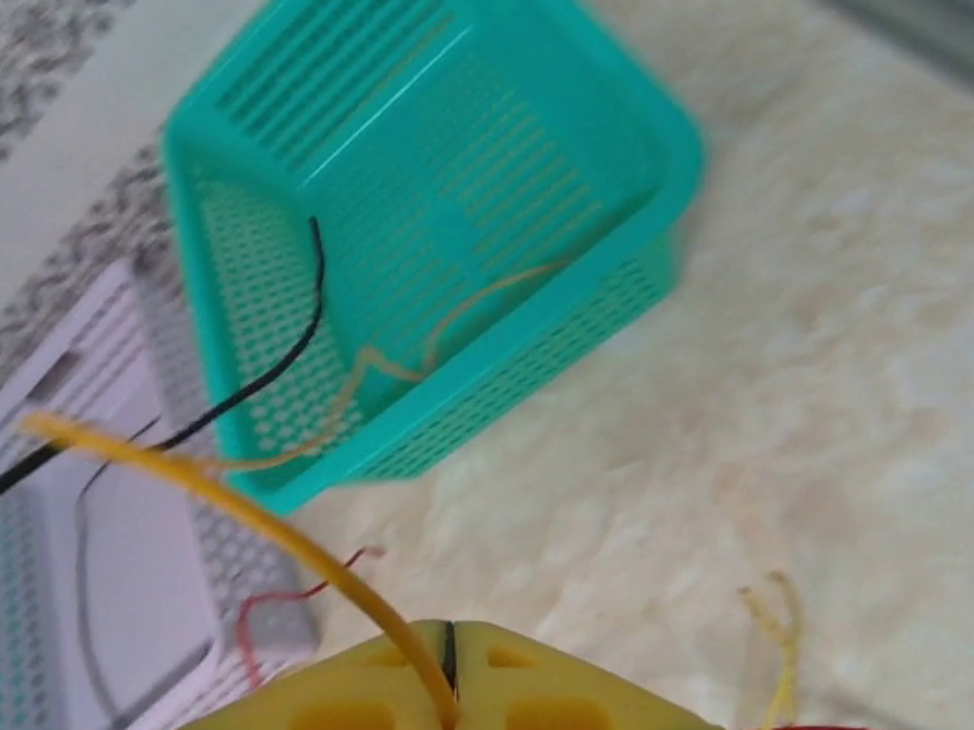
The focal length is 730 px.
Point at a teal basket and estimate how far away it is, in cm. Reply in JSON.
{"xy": [424, 98], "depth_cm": 52.5}
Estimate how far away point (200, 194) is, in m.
0.49
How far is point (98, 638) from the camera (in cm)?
54.1
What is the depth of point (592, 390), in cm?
37.8
